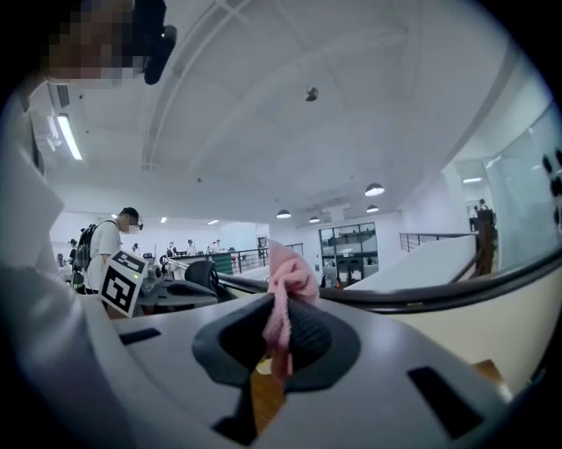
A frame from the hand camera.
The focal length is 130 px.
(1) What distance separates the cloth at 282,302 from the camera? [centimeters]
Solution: 9.4 cm
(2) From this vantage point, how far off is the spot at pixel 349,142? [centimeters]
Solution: 266.0 cm
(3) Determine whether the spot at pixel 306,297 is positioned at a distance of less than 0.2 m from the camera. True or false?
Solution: True
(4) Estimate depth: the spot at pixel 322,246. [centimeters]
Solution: 712.9 cm
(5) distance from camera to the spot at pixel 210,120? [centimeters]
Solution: 197.2 cm
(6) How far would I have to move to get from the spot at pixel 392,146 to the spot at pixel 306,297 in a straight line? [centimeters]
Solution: 431.7 cm
